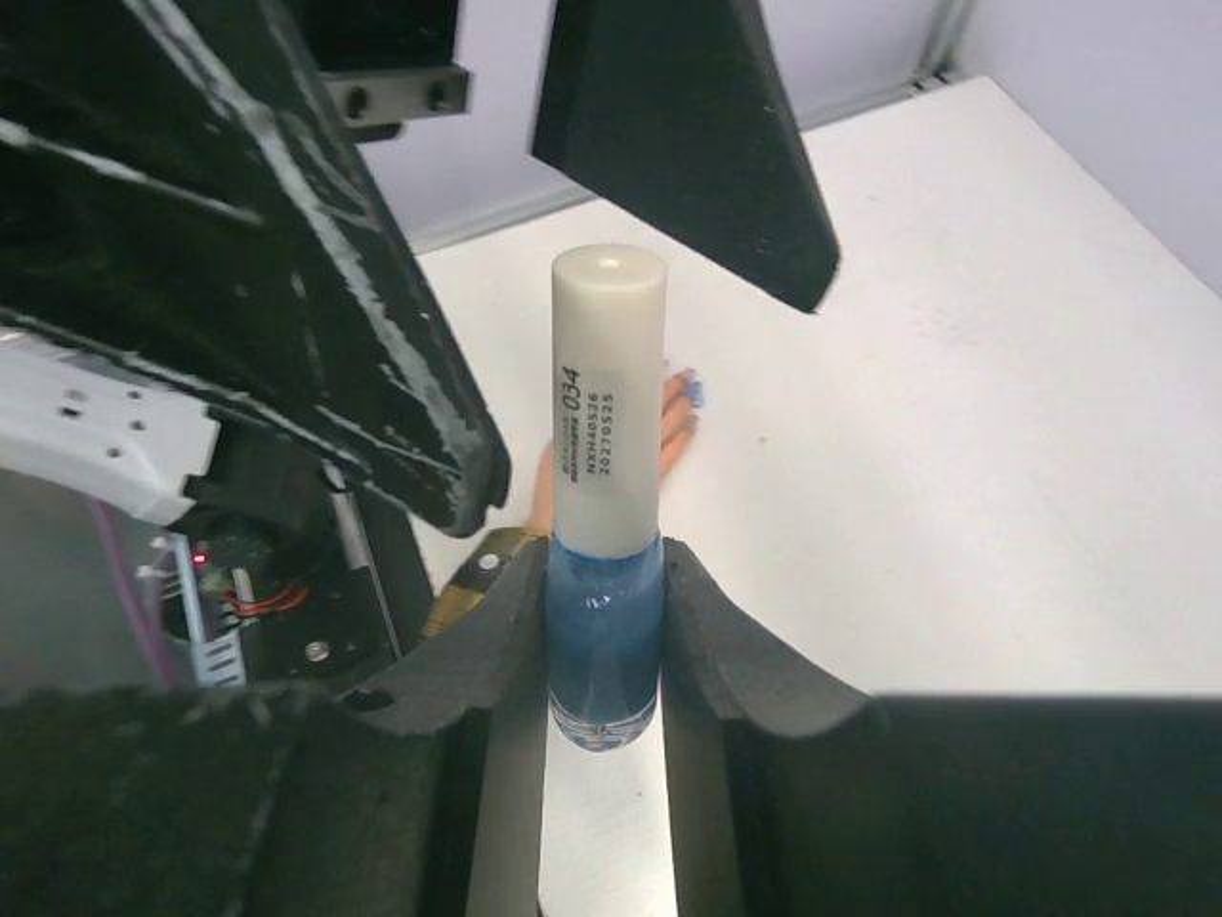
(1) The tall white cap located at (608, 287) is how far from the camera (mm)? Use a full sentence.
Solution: In camera coordinates, the tall white cap located at (608, 287) has a depth of 91 millimeters.
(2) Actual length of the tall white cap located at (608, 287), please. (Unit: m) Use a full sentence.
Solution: Taking its longest dimension, the tall white cap located at (608, 287) measures about 0.045 meters.
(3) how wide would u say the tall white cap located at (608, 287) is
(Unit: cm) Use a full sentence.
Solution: A gripper closing on the tall white cap located at (608, 287) needs an opening of about 1.4 centimeters.
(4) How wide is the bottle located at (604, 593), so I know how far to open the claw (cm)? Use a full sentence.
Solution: The bottle located at (604, 593) has a width of 1.5 centimeters.
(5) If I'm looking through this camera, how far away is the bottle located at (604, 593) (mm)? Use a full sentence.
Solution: The estimated depth of the bottle located at (604, 593) from the camera is 115 millimeters.
